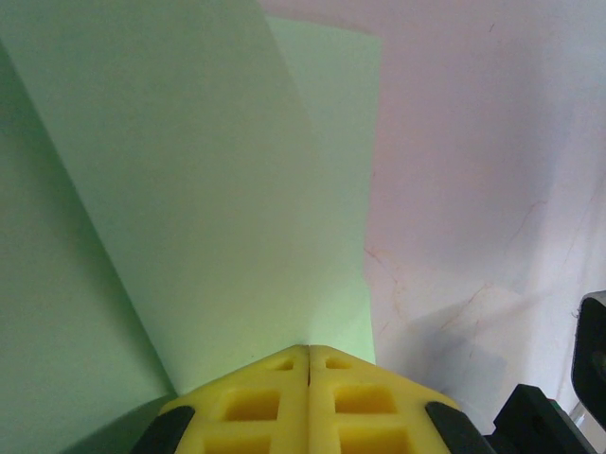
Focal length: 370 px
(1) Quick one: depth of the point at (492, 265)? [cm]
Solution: 16.4 centimetres
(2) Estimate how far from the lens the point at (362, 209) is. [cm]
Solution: 9.4 centimetres
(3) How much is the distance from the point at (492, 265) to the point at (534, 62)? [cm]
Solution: 8.3 centimetres
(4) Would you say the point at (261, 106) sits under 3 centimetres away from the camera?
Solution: no
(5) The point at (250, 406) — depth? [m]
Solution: 0.072 metres
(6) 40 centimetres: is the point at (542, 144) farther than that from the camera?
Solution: no
